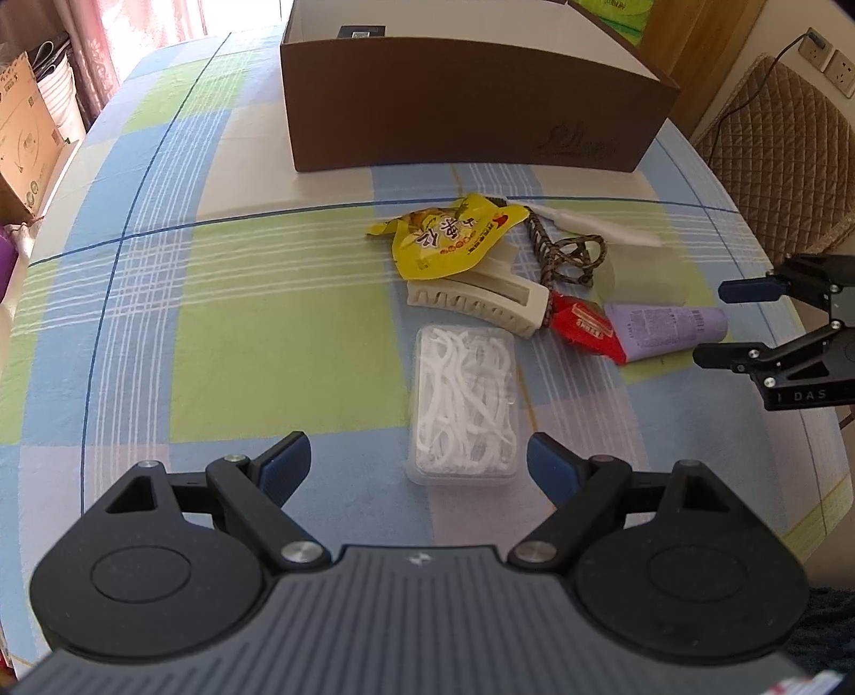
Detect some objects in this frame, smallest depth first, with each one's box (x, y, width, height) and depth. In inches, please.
1. translucent plastic container: [407, 325, 111, 160], 7.7 in
2. red candy wrapper: [550, 292, 77, 73], 8.5 in
3. cardboard box: [280, 0, 399, 171], 9.2 in
4. yellow snack packet: [369, 193, 159, 87], 9.3 in
5. purple cream tube: [604, 304, 124, 58], 9.8 in
6. translucent plastic container: [593, 244, 95, 62], 10.1 in

